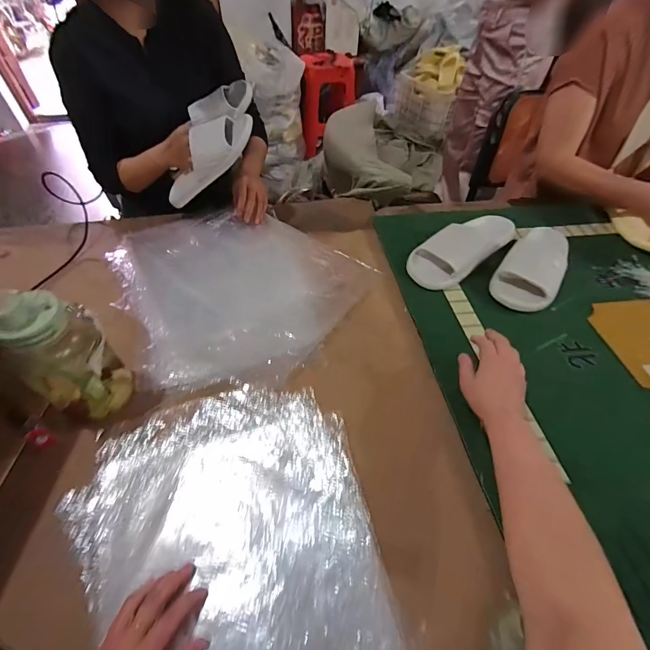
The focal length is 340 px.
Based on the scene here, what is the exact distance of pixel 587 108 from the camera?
877 mm

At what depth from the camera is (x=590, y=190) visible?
89.0 cm

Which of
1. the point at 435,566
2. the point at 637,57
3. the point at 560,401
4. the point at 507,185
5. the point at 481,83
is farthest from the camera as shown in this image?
the point at 481,83

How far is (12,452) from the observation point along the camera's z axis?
427 millimetres

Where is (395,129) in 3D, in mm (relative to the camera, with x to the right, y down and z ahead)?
(492, -1385, 2566)

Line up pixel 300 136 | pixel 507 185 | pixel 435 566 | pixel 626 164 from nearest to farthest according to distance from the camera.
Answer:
pixel 435 566 → pixel 626 164 → pixel 507 185 → pixel 300 136

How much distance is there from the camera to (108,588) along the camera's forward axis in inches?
13.70

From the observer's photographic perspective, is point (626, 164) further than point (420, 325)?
Yes

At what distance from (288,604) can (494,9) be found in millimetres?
1826

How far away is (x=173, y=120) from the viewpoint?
843 millimetres

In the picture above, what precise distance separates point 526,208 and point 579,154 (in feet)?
0.550

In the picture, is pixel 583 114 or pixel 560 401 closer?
pixel 560 401

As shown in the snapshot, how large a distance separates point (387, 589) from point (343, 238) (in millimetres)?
662

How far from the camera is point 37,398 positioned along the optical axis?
0.445m

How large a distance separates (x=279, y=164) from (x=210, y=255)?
1.798 metres

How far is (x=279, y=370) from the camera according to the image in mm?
545

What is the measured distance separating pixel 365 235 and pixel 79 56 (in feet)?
2.316

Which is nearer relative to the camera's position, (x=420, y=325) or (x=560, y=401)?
(x=560, y=401)

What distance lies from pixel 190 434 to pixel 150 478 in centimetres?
7.5

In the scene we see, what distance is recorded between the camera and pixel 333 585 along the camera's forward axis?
1.209 feet

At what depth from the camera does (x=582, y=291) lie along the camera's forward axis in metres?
0.710

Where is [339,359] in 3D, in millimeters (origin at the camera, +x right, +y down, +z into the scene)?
(22, 64, 582)

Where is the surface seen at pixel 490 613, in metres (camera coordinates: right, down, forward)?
(0.180, 0.319, 0.362)
